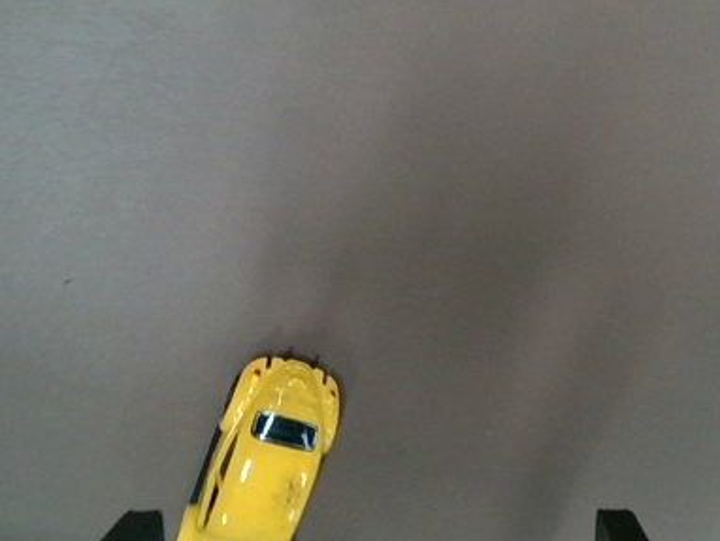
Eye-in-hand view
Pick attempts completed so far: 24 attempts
Q: distance from camera to the yellow beetle car located at (x=257, y=479) in centimeters?
A: about 29.5 cm
Q: Looking at this photo, what's the depth of pixel (x=321, y=477) in centimeters?
A: about 33.5 cm
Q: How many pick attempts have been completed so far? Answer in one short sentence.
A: 24 pick attempts have been completed so far.
Q: How far off is pixel (x=97, y=119) from whoever took this picture in centimeters?
A: about 28.5 cm
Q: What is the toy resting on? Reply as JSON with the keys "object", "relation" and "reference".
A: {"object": "toy car", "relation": "on", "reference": "grey surface"}
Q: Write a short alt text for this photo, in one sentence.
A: A yellow toy car sits on a plain grey surface, seen from above between two dark gripper tips.
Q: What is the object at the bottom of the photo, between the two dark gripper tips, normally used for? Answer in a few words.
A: Playing with or collecting
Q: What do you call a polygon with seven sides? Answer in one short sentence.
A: A polygon with seven sides is called a heptagon.
Q: Next, the distance between pixel (x=97, y=119) and the yellow beetle car located at (x=257, y=479). (in centimeters)
A: about 15.2 cm
